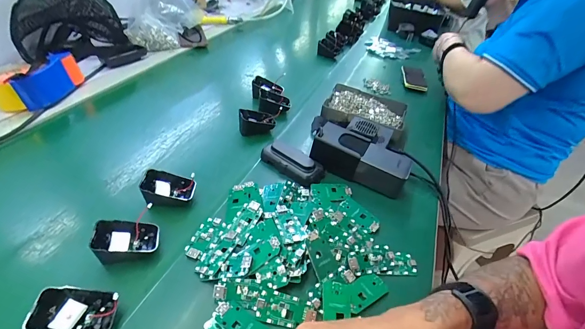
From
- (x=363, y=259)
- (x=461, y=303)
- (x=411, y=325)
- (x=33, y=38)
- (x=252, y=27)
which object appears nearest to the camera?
(x=411, y=325)

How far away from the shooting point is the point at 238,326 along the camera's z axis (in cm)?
32.0

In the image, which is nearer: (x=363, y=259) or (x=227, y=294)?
(x=227, y=294)

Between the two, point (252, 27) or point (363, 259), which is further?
point (252, 27)

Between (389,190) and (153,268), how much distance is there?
354mm

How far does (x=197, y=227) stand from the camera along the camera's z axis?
411 millimetres

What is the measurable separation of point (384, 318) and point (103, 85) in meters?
0.770

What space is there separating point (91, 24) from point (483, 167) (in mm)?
1047

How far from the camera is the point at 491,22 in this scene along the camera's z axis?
940 millimetres

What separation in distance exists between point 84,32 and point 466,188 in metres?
1.049

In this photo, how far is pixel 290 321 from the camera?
0.330 meters

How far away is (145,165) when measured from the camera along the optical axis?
50.7cm

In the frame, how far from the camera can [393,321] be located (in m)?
0.251

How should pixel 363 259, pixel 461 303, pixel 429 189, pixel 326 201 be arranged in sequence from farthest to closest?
pixel 429 189
pixel 326 201
pixel 363 259
pixel 461 303

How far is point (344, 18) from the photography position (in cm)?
117.0

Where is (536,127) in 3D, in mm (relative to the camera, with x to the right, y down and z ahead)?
(510, -77, 649)

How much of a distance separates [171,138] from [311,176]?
0.891ft

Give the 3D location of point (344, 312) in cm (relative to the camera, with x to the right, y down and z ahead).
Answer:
(5.8, 16.3, 34.3)

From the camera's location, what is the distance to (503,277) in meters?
0.319

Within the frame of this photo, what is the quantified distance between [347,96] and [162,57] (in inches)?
21.31

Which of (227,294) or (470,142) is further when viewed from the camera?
(470,142)

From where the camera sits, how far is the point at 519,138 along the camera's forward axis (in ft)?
2.176

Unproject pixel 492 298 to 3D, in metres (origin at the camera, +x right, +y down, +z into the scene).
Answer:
(0.191, 0.128, 0.296)
